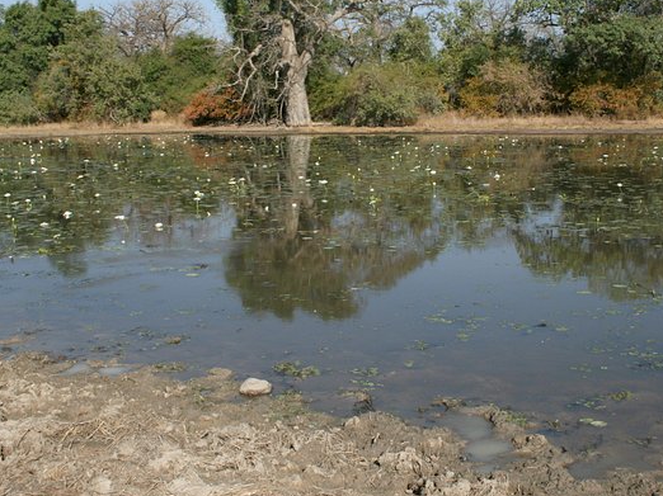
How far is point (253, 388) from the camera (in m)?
5.574
